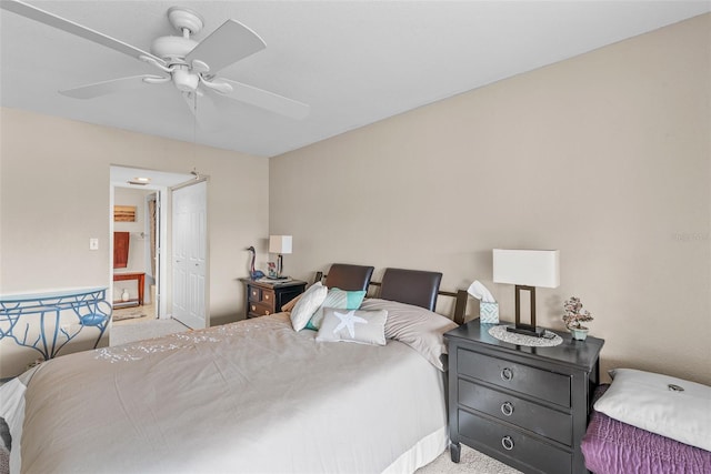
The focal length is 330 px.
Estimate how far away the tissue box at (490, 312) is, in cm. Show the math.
Endpoints: (489, 301), (489, 324)
True size ≈ 15.3 cm
Apparent size = 324 - 301 = 23 px
Distance = focal length × true size / apparent size = 330 × 15.3 / 23 = 219.5 cm
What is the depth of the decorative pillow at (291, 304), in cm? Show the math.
Endpoints: (281, 310), (302, 295)
True size ≈ 24.2 cm
Apparent size = √((302 - 281)² + (310 - 295)²) = 26 px
Distance = focal length × true size / apparent size = 330 × 24.2 / 26 = 307.2 cm
